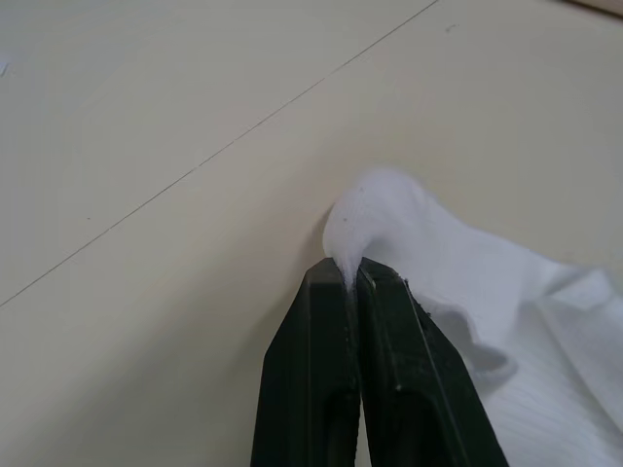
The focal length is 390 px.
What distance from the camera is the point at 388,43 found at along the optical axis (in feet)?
0.74

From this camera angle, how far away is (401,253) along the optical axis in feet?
0.35

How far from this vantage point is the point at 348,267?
0.08m

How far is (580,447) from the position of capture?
0.09 meters

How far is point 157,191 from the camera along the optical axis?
0.16 meters

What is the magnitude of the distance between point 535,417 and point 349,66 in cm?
18.7

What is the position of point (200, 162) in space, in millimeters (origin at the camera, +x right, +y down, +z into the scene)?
(-49, -30, 169)

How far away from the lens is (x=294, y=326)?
2.69 inches

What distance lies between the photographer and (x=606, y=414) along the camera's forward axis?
3.80 inches

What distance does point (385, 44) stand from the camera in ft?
0.74

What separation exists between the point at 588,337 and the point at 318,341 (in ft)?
0.29

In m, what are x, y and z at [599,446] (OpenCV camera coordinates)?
(0.071, 0.053, 0.093)

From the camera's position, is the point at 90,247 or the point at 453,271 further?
the point at 90,247

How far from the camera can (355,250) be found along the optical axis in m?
0.09

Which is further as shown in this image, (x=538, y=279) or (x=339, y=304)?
(x=538, y=279)

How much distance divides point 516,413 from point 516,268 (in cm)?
4.2

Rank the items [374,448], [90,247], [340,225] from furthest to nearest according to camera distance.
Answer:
[90,247], [340,225], [374,448]

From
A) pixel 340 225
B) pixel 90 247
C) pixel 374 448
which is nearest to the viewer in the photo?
pixel 374 448

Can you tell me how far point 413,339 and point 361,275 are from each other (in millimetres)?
20

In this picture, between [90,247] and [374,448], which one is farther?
[90,247]

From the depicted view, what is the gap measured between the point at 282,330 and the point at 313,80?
0.561 feet

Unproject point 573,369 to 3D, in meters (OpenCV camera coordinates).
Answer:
(0.072, 0.037, 0.103)

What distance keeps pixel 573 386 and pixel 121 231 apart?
0.16 metres
